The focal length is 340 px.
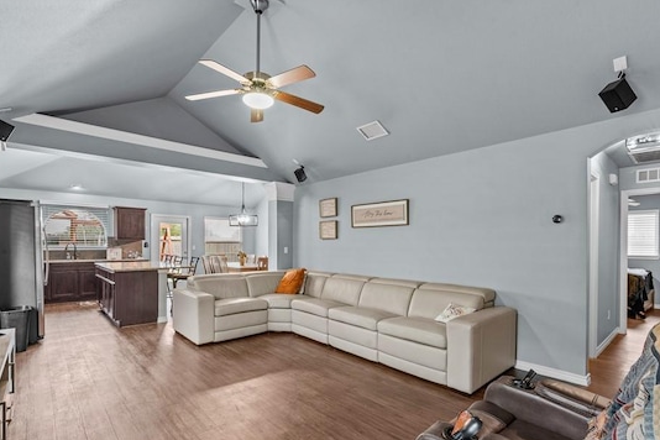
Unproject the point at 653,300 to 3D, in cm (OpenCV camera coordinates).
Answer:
(621, 157, 667)

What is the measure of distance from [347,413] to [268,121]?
12.6ft

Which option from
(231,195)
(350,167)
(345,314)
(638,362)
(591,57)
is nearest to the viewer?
(638,362)

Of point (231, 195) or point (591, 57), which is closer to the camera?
point (591, 57)

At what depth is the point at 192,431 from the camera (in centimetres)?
236

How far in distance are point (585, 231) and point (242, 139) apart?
469 cm

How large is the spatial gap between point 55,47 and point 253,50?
1830mm

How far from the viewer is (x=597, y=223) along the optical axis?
13.3 feet

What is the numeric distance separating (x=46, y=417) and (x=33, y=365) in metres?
1.45

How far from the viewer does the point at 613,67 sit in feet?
8.75

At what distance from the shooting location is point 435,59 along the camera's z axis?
313 centimetres

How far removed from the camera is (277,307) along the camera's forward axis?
493cm

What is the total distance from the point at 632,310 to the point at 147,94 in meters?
8.43

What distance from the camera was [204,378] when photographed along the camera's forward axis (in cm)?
327

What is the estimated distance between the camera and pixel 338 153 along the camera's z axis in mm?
5131

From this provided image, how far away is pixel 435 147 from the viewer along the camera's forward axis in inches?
169

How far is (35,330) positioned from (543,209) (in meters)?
6.20

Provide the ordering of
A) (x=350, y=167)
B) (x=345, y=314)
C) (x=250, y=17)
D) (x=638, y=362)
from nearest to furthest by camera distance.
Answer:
(x=638, y=362)
(x=250, y=17)
(x=345, y=314)
(x=350, y=167)

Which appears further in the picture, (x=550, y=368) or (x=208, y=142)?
(x=208, y=142)

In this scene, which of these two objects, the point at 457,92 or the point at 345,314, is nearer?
the point at 457,92

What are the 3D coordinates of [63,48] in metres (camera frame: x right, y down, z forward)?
(-1.84, -1.18, 2.39)

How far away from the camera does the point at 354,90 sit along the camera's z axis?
150 inches

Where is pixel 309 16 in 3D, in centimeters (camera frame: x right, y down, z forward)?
(-18, -177, 308)
